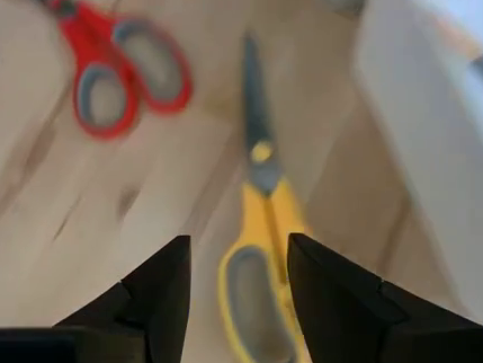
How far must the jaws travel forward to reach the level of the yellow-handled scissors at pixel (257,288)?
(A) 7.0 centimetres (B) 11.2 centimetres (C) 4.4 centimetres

(A)

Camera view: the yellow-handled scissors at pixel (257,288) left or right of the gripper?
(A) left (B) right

(B)

